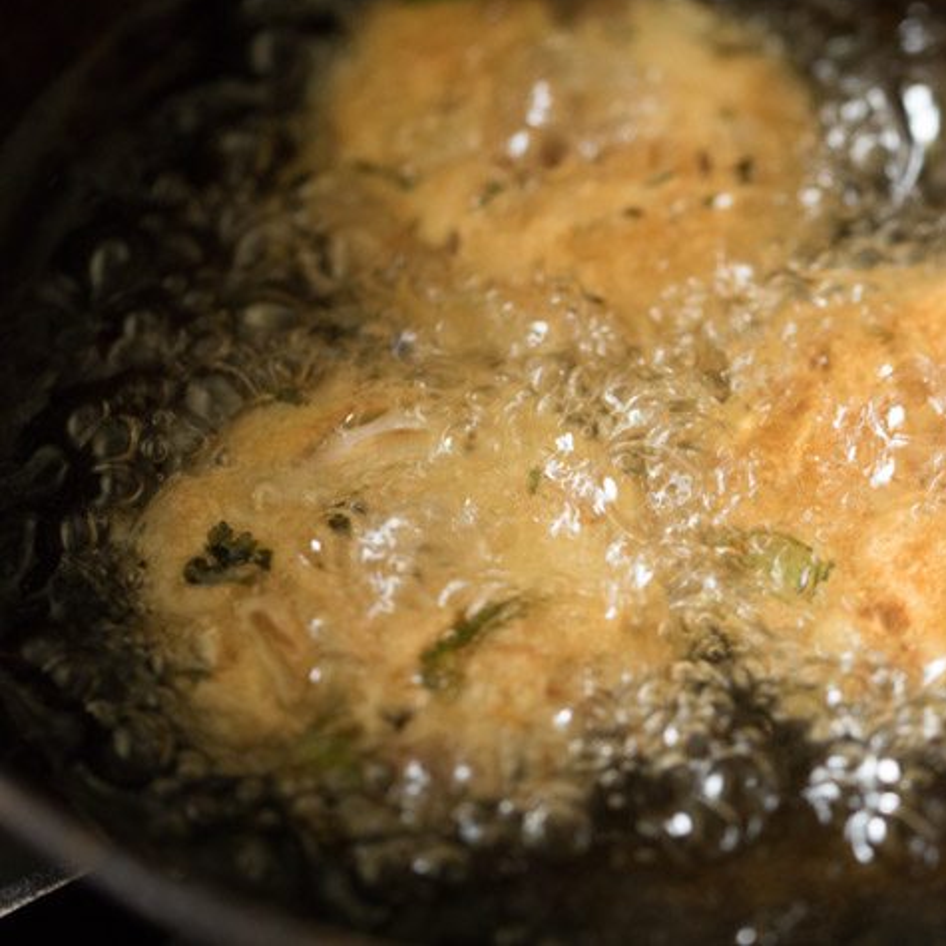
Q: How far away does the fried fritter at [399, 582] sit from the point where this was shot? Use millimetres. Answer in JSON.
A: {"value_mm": 305}
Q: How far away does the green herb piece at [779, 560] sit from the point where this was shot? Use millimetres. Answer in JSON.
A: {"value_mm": 310}
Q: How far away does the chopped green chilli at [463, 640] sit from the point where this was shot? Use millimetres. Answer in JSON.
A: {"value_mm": 301}
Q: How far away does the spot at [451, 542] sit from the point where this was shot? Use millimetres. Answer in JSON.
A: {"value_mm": 309}
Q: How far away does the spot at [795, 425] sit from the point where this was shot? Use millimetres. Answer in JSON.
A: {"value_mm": 318}
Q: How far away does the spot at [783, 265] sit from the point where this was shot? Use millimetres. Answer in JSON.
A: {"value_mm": 344}
